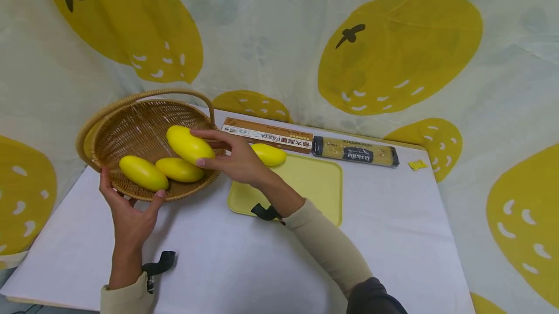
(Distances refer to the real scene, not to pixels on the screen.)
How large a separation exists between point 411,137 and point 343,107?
28.5 cm

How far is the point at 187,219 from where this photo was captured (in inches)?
20.02

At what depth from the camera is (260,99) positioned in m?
0.626

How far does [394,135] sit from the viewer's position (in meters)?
0.687

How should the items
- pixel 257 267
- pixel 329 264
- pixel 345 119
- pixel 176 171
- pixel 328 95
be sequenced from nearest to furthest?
pixel 329 264
pixel 257 267
pixel 176 171
pixel 328 95
pixel 345 119

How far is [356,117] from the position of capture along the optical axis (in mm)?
639

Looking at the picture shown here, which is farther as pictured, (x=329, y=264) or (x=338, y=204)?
(x=338, y=204)

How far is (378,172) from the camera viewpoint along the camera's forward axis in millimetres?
623

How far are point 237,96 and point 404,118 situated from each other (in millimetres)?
515

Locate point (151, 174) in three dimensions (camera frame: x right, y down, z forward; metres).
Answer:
(-0.282, 0.045, 0.466)

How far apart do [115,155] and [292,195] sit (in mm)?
440

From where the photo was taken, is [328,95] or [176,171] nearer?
[176,171]

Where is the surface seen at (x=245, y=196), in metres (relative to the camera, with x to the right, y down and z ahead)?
(-0.077, 0.117, 0.531)

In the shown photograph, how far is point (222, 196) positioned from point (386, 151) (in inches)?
20.53

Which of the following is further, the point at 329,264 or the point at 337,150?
the point at 337,150

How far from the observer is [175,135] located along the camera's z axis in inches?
15.66

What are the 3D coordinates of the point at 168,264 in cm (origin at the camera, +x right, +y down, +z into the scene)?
(-22.0, 24.8, 42.1)

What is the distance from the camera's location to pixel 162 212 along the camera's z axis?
513 millimetres

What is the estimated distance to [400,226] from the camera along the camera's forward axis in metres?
0.551

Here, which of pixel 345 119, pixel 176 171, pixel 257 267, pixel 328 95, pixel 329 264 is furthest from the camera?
pixel 345 119

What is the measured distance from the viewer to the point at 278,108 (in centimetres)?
65.7

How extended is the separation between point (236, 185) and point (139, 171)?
0.224 metres

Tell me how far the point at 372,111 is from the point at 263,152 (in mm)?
353
